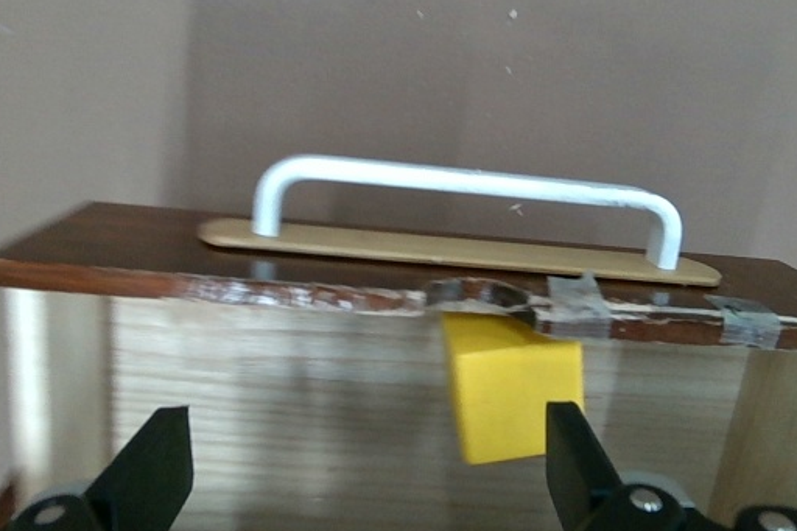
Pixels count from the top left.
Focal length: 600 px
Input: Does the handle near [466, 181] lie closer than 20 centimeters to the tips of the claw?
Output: Yes
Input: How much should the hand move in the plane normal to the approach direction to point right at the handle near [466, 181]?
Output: 1 inch right and 2 inches up
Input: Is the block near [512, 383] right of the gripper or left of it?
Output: Right
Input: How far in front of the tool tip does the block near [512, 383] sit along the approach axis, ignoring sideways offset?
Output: Approximately 2 inches
